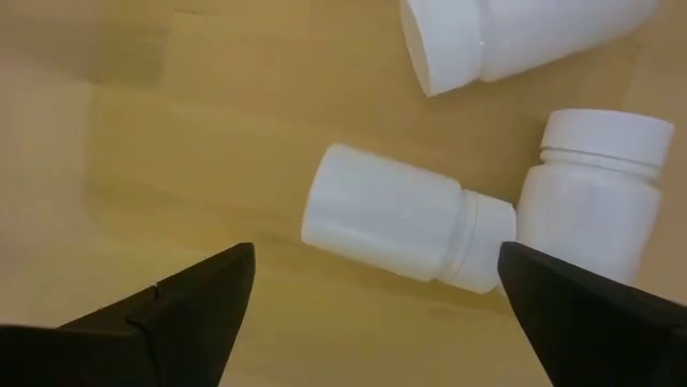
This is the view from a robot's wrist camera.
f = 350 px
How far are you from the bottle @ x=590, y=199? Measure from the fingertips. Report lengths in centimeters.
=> 6.9
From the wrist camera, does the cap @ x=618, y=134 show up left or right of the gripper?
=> right
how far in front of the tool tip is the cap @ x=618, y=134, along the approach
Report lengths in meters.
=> 0.011
